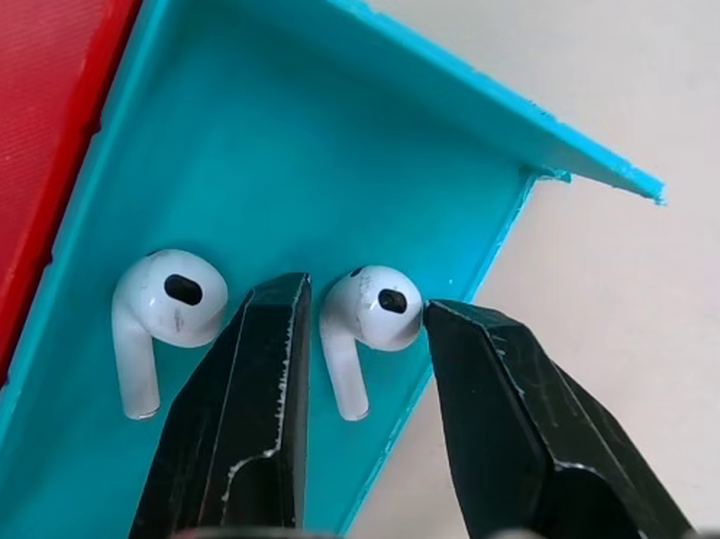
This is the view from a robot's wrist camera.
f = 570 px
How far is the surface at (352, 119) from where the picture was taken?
10.0 cm
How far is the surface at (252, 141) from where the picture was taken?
9.4 cm
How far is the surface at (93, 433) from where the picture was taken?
9.6 cm
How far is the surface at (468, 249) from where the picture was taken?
11.6 cm
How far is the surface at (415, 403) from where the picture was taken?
12.1 cm
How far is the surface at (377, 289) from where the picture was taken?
9.7 cm
